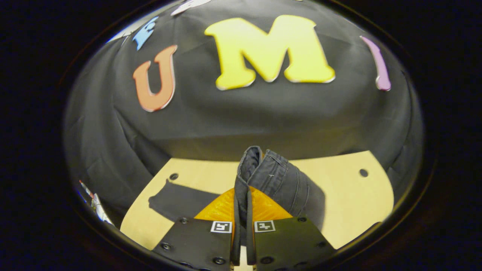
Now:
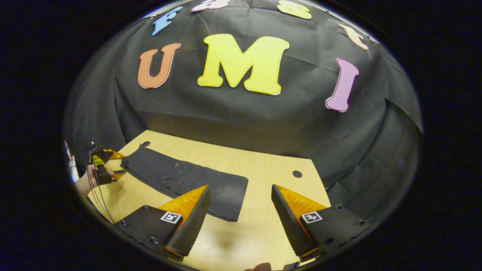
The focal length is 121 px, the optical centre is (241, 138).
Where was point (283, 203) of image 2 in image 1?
on the gripper
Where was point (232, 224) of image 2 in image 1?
out of view
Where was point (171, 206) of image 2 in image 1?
on the gripper
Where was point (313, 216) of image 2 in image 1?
on the gripper
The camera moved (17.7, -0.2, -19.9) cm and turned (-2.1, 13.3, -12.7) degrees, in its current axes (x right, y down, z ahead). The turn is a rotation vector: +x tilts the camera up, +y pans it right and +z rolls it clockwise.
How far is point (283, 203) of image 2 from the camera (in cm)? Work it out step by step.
In image 1: it moves with the camera, so can't triangulate
Depth ≈ 9.6 cm
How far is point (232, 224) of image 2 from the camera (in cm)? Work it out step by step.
In image 1: out of view, so can't triangulate
Depth ≈ 30.1 cm
